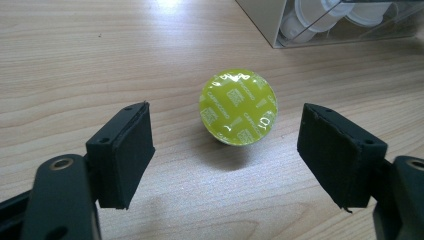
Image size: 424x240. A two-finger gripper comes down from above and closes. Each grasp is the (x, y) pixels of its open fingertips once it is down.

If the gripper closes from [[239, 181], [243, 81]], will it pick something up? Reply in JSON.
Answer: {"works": true}

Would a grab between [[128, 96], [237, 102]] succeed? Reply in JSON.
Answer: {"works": false, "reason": "finger_hits_object"}

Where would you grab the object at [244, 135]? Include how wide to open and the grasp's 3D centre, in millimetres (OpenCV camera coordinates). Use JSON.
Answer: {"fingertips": [[185, 103], [280, 139]], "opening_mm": 76, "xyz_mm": [16, 1, 161]}

